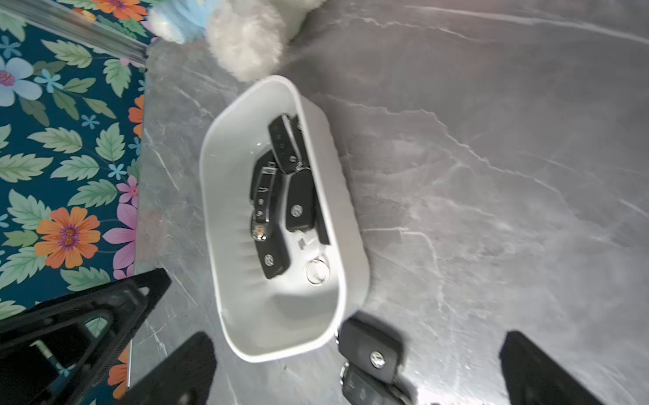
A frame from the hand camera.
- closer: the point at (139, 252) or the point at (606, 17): the point at (606, 17)
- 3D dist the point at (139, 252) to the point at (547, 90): 646 millimetres
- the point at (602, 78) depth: 189 millimetres
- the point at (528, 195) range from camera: 213 millimetres
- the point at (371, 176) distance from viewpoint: 293 millimetres
